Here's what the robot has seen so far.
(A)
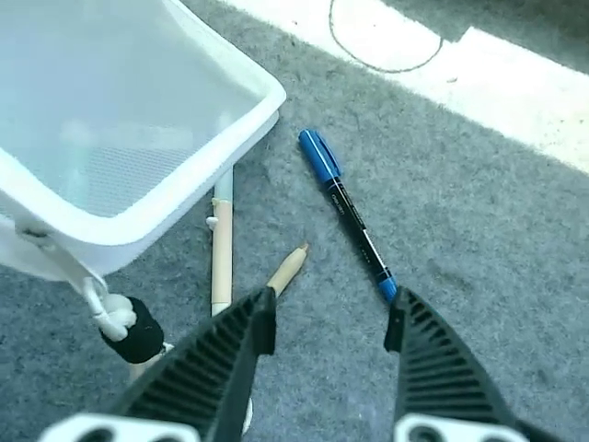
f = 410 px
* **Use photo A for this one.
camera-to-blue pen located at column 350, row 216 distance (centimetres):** 27
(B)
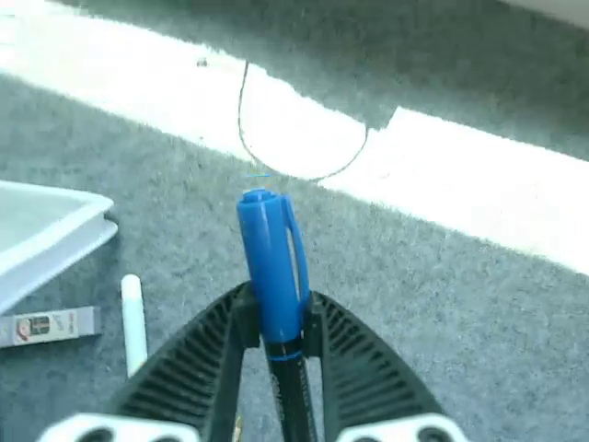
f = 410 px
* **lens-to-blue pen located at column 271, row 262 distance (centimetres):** 11
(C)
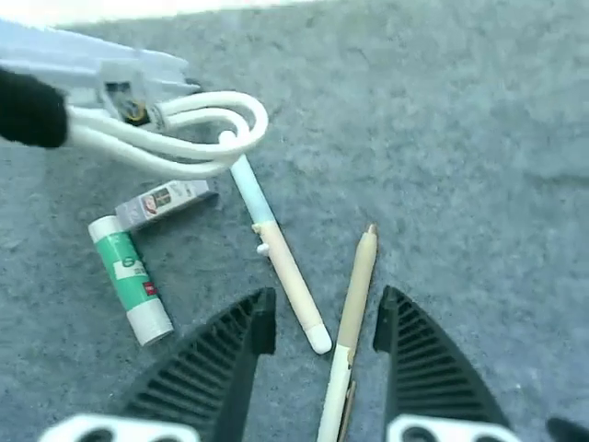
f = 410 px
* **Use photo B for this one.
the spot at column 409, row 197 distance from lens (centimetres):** 29
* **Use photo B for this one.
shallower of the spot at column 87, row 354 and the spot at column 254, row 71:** spot at column 87, row 354
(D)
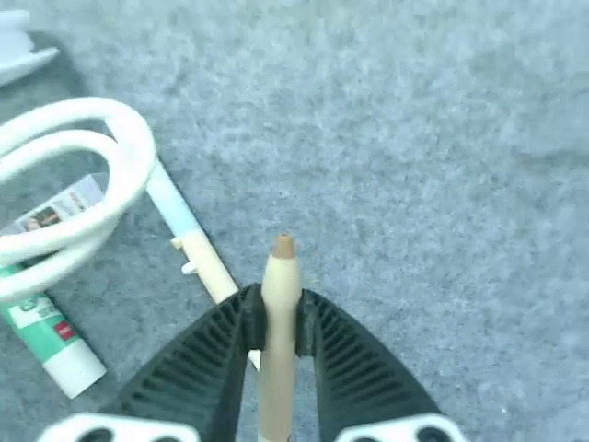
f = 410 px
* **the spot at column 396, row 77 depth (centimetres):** 17
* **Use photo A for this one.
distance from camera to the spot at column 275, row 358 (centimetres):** 25
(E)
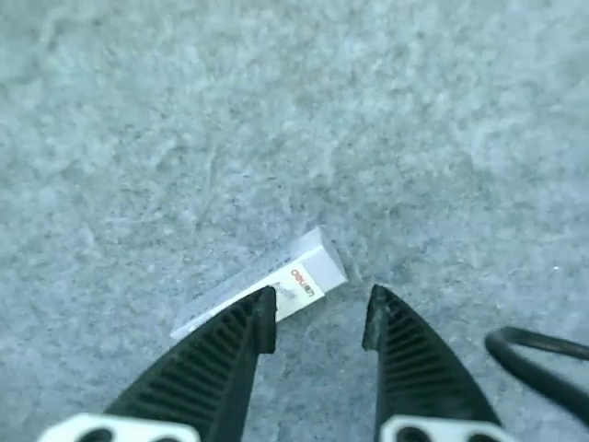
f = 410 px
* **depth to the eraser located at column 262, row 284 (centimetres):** 13
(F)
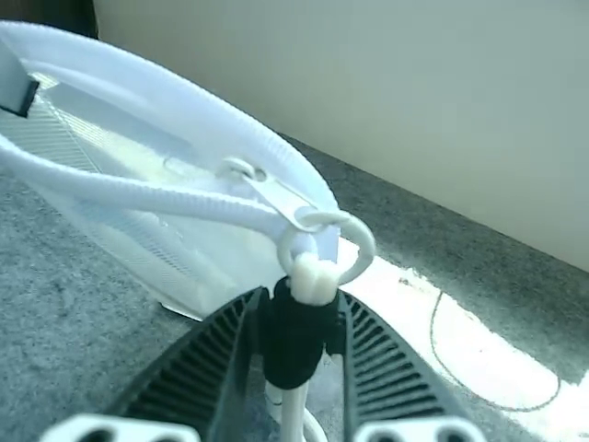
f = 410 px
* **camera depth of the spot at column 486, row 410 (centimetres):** 27
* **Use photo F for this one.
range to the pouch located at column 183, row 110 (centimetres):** 12
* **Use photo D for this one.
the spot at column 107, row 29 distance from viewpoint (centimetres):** 18
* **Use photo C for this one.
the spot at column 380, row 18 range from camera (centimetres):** 25
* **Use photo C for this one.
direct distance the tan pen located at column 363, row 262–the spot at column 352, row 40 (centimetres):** 13
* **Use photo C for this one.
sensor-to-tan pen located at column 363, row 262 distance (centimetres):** 22
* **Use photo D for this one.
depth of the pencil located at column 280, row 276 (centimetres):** 12
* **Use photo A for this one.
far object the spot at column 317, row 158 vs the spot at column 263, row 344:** spot at column 317, row 158
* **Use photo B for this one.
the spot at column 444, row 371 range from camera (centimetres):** 26
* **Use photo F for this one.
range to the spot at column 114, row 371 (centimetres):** 26
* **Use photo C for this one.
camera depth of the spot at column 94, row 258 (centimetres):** 27
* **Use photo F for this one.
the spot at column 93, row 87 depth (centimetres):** 13
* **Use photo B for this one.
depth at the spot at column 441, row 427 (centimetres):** 7
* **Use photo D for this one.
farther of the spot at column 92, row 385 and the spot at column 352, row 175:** spot at column 92, row 385
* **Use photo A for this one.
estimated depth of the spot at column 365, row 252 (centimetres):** 27
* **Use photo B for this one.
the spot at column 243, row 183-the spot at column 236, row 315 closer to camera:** spot at column 236, row 315
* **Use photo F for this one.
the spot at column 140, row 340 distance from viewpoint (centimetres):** 27
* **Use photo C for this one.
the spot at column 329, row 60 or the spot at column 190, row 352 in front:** spot at column 190, row 352
